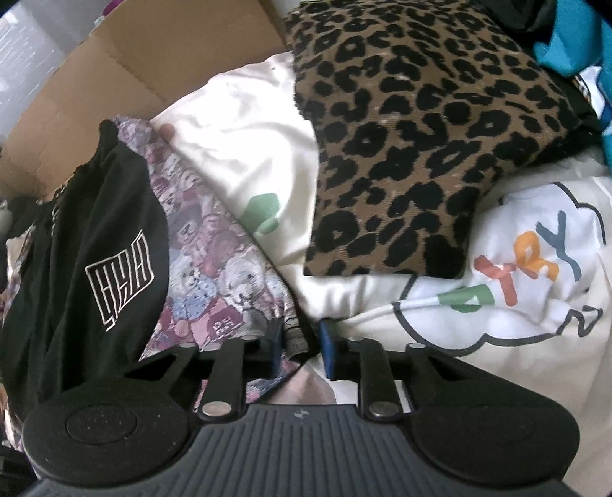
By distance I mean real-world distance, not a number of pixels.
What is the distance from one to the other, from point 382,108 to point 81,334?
0.32m

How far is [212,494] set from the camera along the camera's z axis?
1.29 inches

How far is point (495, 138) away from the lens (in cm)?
12.9

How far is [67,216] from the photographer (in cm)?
30.7

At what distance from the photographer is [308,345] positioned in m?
0.14

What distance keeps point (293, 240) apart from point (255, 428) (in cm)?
14.4

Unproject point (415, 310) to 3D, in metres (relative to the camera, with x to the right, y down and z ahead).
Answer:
(0.057, 0.029, 0.143)

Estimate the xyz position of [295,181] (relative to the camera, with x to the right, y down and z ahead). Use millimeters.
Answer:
(-9, -56, 209)

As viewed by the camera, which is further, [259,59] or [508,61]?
[259,59]

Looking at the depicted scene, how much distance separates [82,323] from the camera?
0.21 m

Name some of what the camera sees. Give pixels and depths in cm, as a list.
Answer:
- leopard cushion [421, 134]: 15.4 cm
- cream bedding [237, 126]: 27.4 cm

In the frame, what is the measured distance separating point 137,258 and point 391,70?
252mm

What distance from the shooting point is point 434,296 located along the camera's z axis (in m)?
0.14

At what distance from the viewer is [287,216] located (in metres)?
0.20

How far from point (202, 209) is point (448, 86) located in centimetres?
19.4

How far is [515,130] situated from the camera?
0.406 feet

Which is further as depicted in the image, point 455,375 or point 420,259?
point 420,259
